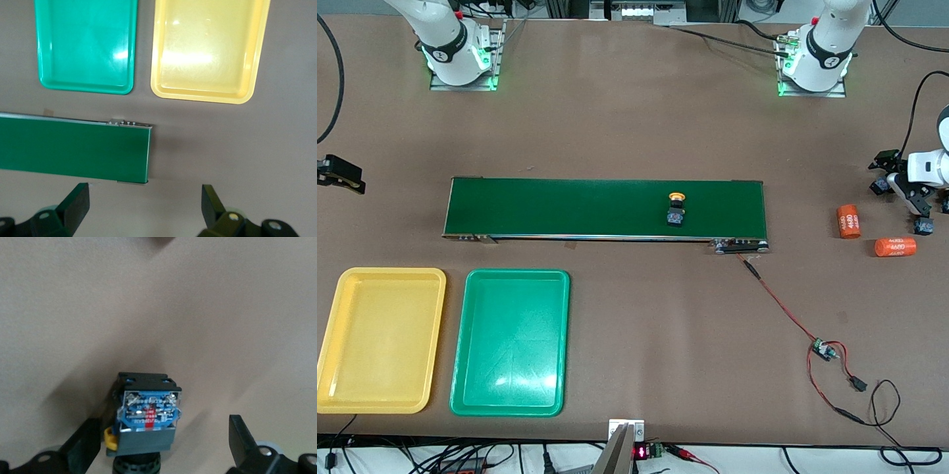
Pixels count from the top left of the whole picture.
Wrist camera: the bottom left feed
Prompt: How does the arm need to move the fingertips, in the gripper frame, to reach the button near (149, 414) (centimetres)? Format: JSON Count left and up and forward as positive.
Response: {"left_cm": 0.6, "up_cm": 2.2, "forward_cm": -3.7}

